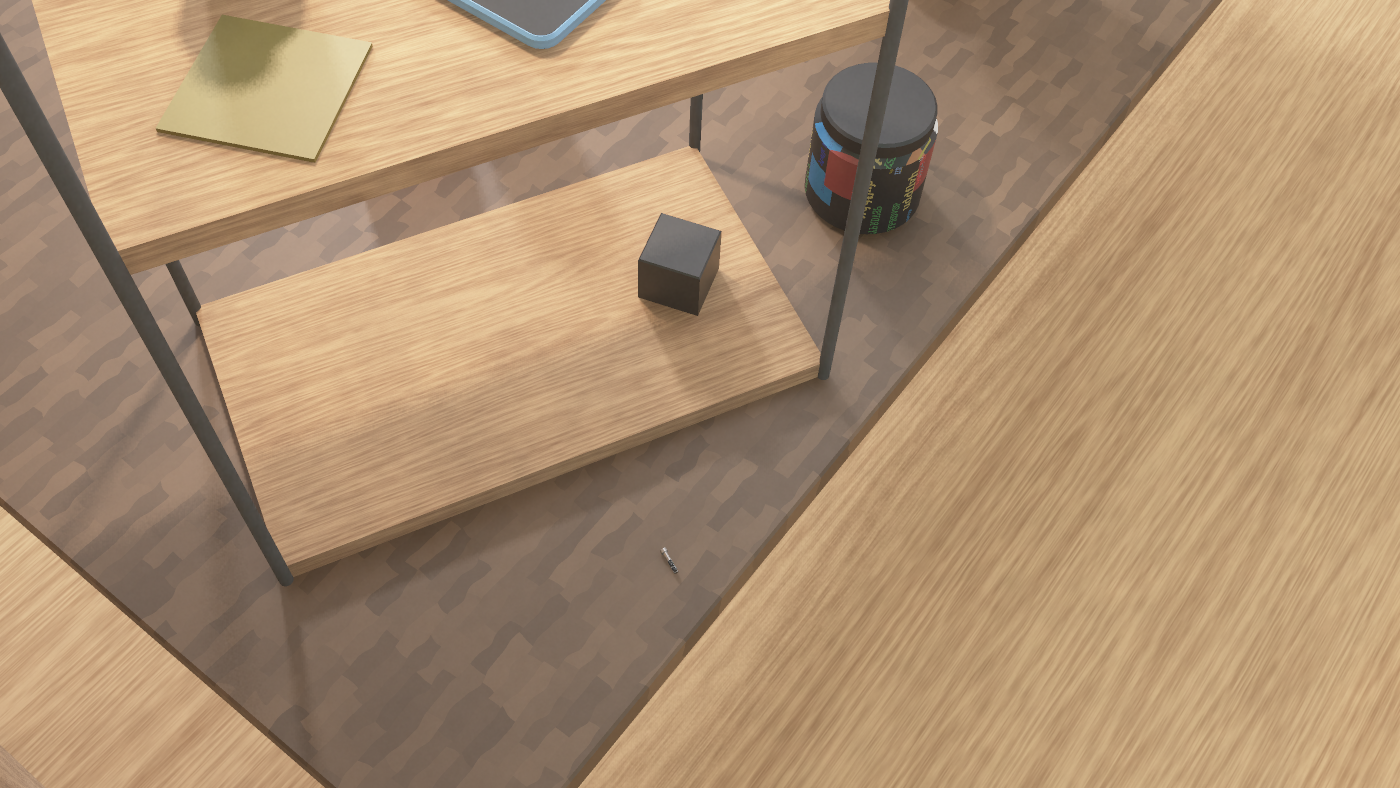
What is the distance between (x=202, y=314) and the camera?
37.20 inches

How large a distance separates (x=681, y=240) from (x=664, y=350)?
7.7 centimetres

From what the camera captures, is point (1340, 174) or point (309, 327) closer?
point (309, 327)

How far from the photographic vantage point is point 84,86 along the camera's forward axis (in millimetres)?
625

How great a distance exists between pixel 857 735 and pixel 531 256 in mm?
877

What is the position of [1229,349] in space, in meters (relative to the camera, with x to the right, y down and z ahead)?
(0.755, -0.063, 1.939)

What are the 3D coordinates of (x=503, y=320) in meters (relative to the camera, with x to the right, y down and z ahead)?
(-0.137, -0.051, 0.951)

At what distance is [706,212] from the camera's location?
1.007 m

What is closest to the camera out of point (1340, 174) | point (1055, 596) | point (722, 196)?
point (722, 196)

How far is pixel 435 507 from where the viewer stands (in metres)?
0.872

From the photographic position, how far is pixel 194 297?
0.935 m

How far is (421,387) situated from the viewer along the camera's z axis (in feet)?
3.017

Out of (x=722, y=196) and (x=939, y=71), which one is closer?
(x=722, y=196)

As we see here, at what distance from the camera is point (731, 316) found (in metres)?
0.959

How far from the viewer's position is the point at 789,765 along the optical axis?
160.4 cm

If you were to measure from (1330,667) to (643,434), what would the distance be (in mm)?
1175

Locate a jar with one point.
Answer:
(893,155)

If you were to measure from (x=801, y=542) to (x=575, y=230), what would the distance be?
2.799 ft
